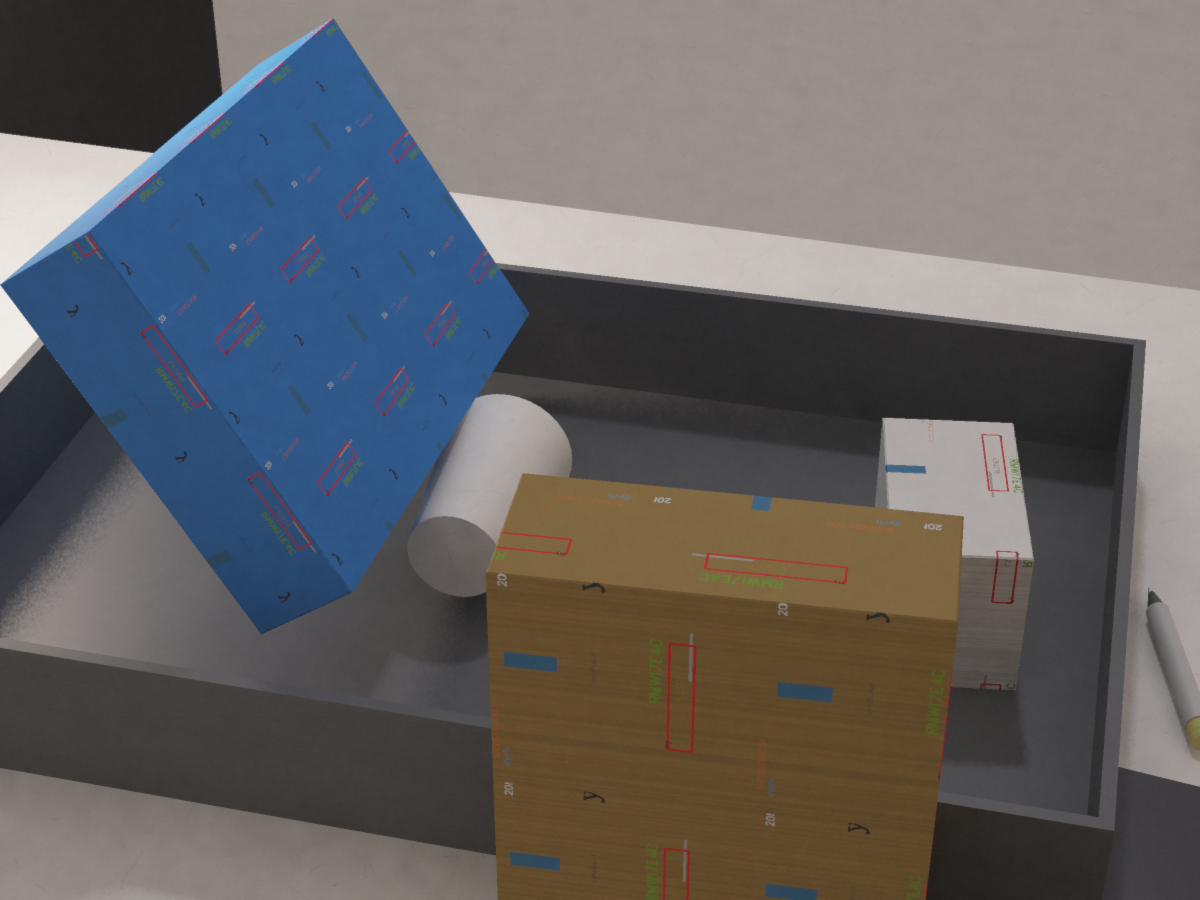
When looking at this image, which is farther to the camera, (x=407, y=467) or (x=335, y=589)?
(x=407, y=467)

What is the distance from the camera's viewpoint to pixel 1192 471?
121.3 centimetres

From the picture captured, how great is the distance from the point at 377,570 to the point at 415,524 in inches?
2.50

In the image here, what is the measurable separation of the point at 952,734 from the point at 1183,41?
3177 mm

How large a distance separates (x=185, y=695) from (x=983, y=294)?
647 mm

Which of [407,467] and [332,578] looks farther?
[407,467]

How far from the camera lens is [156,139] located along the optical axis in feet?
6.30

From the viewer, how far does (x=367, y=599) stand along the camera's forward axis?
1110 mm

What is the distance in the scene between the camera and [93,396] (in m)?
0.96

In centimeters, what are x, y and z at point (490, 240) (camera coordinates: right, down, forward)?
(-7.4, -14.2, 144.5)

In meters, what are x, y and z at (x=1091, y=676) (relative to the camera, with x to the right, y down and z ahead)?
(0.243, 0.112, 1.058)

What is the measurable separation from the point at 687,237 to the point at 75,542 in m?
0.49

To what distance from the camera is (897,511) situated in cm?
78.5

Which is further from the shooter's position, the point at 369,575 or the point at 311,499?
the point at 369,575

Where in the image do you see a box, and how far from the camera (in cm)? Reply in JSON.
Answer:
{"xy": [278, 324], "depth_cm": 101.3}

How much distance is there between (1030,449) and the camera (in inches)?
48.29

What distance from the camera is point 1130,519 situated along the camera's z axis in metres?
1.04

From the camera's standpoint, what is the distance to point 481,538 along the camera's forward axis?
1.07 metres
